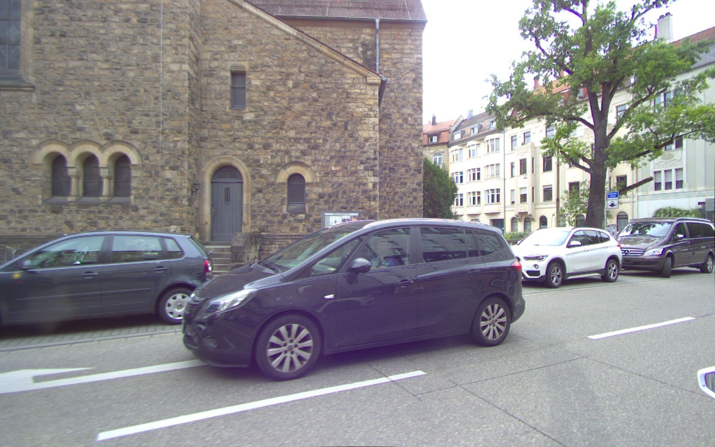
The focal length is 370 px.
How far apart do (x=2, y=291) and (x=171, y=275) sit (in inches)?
78.8

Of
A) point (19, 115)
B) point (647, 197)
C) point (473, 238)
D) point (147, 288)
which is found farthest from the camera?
point (647, 197)

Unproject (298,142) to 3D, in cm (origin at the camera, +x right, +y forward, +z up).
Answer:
(-229, 1353, 295)

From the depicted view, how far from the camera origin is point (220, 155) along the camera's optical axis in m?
13.5

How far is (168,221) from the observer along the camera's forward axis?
12.3 m

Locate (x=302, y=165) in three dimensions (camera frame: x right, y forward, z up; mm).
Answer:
(-2149, 13568, 2145)

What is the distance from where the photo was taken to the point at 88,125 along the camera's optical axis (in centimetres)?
1222

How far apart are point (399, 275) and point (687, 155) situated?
4179 centimetres

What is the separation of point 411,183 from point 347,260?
13213 millimetres

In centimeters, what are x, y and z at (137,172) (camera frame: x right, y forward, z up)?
(-744, 1223, 172)

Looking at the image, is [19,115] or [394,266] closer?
[394,266]

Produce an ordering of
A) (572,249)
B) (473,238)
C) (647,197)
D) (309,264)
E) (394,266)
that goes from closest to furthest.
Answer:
(309,264), (394,266), (473,238), (572,249), (647,197)

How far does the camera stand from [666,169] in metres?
34.8

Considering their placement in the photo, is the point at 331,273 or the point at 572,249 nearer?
the point at 331,273

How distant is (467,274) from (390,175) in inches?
493

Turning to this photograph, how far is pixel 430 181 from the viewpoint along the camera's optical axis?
73.0ft

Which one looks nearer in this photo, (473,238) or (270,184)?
(473,238)

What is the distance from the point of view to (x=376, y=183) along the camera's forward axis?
13.7m

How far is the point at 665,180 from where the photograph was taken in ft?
116

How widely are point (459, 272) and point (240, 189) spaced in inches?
425

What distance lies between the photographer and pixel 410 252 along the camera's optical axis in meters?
4.47

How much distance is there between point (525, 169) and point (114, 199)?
46.6 m

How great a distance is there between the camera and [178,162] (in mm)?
12314
